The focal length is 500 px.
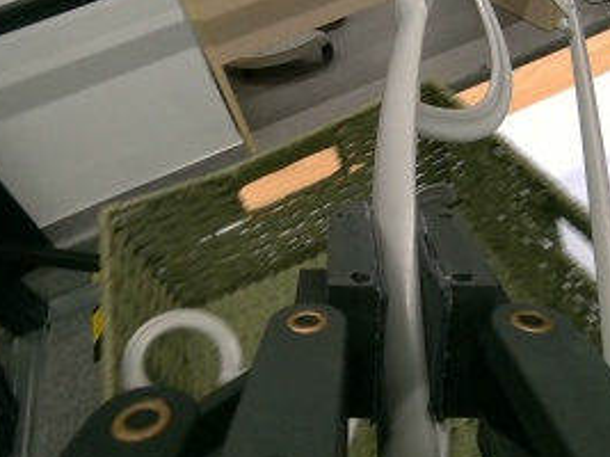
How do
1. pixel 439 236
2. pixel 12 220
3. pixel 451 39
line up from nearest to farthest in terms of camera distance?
pixel 439 236 → pixel 12 220 → pixel 451 39

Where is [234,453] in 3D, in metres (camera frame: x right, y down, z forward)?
(-0.007, 0.023, 0.052)

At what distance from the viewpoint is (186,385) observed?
0.357 metres

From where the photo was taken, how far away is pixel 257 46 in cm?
142.9

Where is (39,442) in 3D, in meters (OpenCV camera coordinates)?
(-0.551, 0.446, 1.084)

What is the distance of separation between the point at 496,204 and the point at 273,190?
0.235 metres

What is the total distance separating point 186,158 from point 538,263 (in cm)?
132.7

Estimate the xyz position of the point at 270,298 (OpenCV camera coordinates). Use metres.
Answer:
(-0.027, 0.056, 0.402)

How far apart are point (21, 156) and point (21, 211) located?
19.1 cm

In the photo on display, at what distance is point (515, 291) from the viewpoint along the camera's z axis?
1.129ft

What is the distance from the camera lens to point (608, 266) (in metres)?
0.176

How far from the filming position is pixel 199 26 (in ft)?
4.431

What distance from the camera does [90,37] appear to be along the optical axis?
123.3 cm

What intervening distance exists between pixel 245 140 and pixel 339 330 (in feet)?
5.008

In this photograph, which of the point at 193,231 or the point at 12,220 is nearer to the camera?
the point at 193,231

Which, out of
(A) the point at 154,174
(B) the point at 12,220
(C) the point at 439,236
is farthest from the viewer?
(A) the point at 154,174

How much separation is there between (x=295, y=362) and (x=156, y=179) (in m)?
1.530

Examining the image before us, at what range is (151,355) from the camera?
1.031 feet

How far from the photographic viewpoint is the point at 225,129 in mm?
1512

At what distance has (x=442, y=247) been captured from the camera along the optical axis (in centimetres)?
8.8

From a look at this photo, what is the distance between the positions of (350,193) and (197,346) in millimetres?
169

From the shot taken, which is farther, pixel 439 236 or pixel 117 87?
pixel 117 87

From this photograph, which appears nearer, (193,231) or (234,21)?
(193,231)
